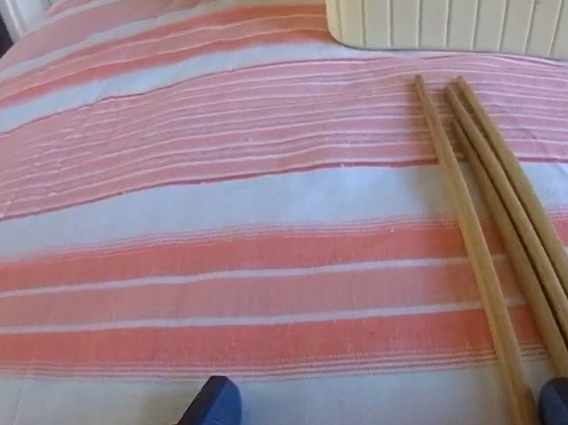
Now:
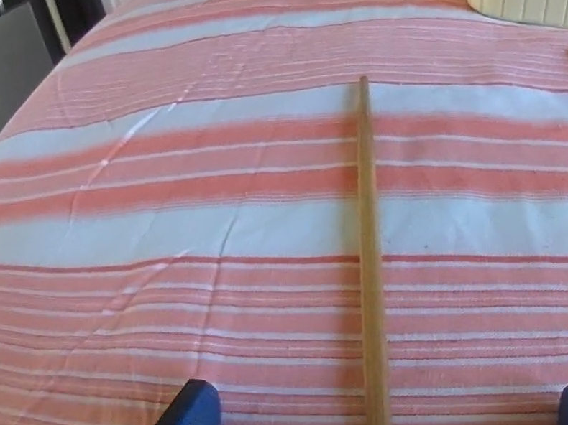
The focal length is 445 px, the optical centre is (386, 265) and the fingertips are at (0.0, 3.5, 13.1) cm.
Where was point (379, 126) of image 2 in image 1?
[157, 260]
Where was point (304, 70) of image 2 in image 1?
[110, 168]
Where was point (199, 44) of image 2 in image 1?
[36, 126]
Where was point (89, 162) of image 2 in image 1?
out of view
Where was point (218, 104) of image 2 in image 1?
[27, 224]
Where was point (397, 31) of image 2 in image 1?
[223, 92]
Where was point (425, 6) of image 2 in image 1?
[273, 44]
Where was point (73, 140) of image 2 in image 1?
out of view
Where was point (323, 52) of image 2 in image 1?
[136, 136]
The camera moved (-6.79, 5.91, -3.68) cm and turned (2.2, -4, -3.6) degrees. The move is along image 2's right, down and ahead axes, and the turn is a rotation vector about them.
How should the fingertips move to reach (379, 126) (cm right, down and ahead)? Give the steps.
Same point in image 1: (157, 260)
Lens distortion: too large to triangulate
Estimated depth ≈ 18.7 cm
Right of the camera ≈ -0.3 cm
Down from the camera ≈ -6.1 cm
Offset = (right, down, depth) − fingertips = (-0.3, -6.1, 18.7) − (0.0, 3.5, 13.1) = (-0.3, -9.6, 5.6) cm
Between the fingers? no
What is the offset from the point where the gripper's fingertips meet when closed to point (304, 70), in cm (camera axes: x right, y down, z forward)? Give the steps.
Same point in image 1: (110, 168)
Lens distortion: too large to triangulate
Estimated depth ≈ 21.9 cm
Right of the camera ≈ -4.4 cm
Down from the camera ≈ -10.4 cm
Offset = (right, down, depth) − fingertips = (-4.4, -10.4, 21.9) − (0.0, 3.5, 13.1) = (-4.4, -13.9, 8.8) cm
Between the fingers? no
